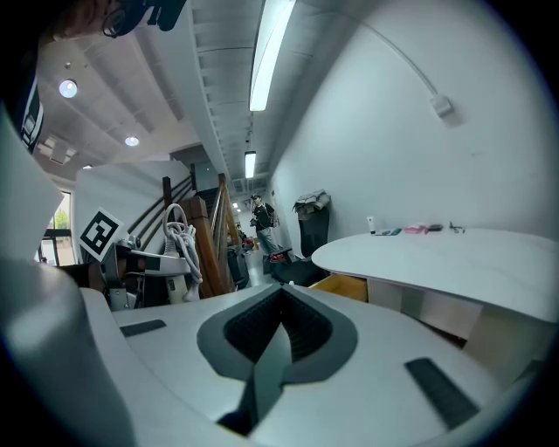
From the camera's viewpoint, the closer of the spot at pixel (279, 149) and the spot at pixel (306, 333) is the spot at pixel (306, 333).
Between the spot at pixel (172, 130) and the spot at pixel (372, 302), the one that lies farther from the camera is the spot at pixel (172, 130).
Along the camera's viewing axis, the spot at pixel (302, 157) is 1.6 m out.
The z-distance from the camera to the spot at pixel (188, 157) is 4.0 m.
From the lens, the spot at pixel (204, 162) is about 4.5 m away.
